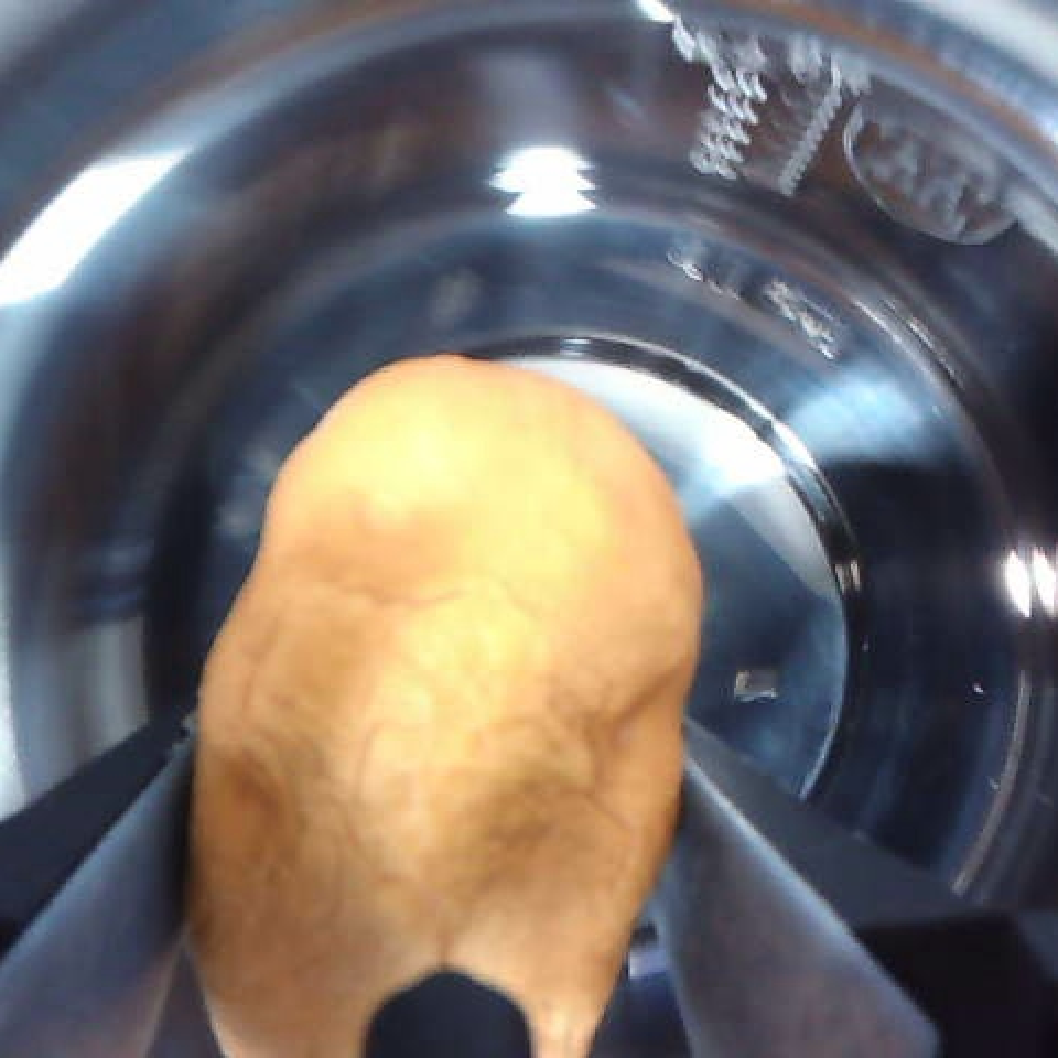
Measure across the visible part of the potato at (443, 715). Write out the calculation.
Real span ≈ 6.1 cm
Opposite edges: (408, 984), (489, 363)
Span in the image = √((489 − 408)² + (984 − 363)²) = 626 px
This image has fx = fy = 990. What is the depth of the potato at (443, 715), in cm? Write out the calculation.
Depth = focal length × real span ÷ span in the image = 990 × 6.1 ÷ 626 = 9.6 cm
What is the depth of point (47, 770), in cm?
17.2
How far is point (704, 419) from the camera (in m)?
0.221
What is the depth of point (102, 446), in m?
0.171
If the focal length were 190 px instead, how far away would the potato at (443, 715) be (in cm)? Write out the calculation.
Depth = focal length × real span ÷ span in the image = 190 × 6.1 ÷ 626 = 1.9 cm
